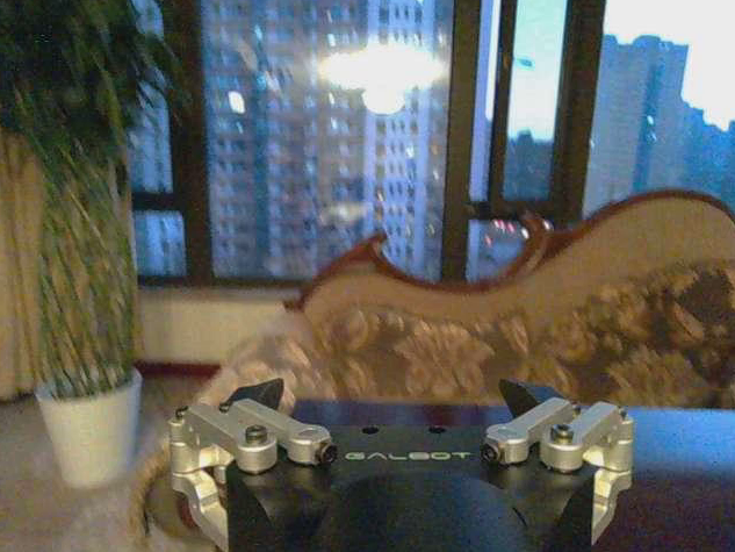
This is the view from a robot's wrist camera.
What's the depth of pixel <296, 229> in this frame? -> Pixel <296, 229> sits about 93 in away.
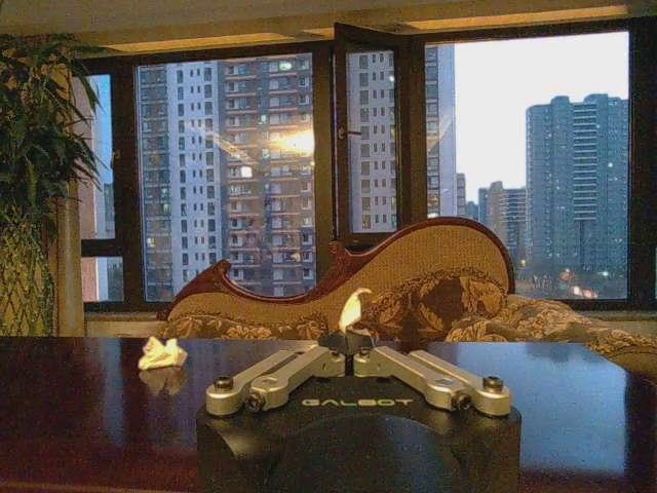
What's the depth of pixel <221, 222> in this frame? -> Pixel <221, 222> sits about 106 in away.
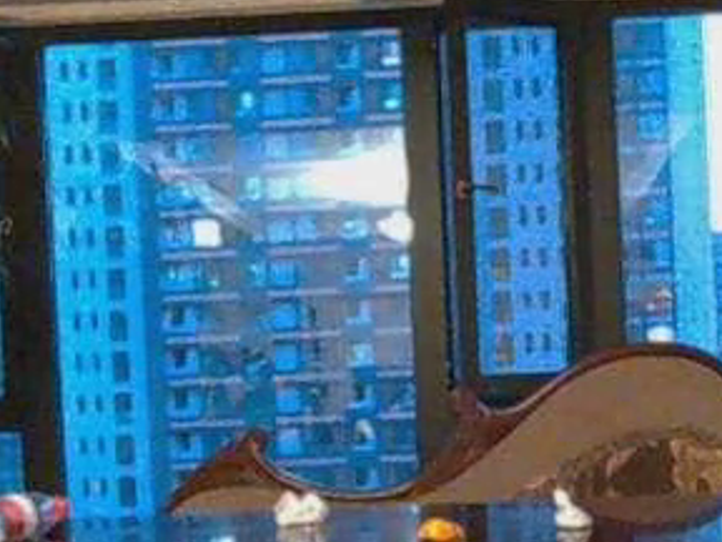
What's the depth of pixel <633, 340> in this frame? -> Pixel <633, 340> sits about 126 in away.
